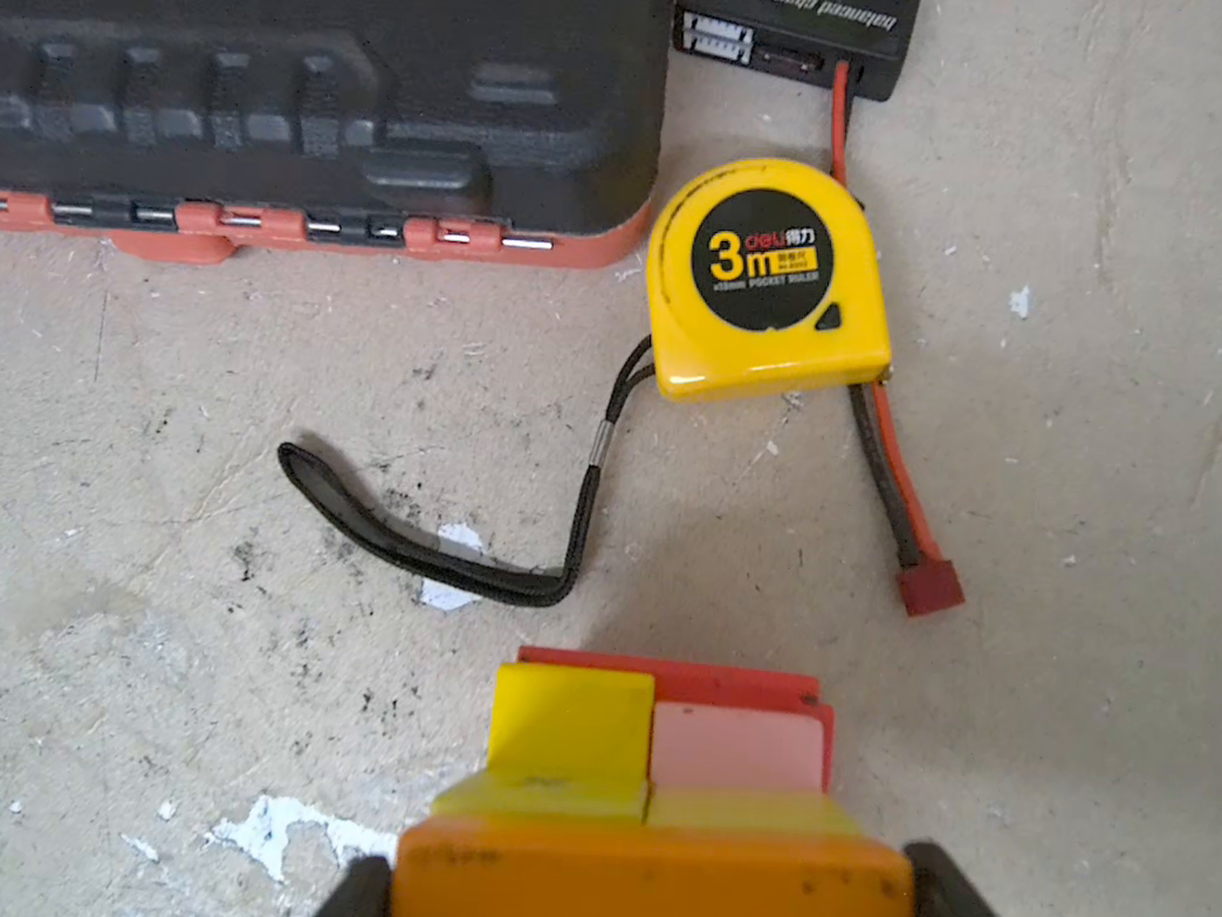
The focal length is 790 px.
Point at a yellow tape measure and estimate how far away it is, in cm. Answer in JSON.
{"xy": [767, 305], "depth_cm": 19.2}
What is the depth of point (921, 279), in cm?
22.0
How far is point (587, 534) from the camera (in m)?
0.206
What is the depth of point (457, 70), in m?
0.172
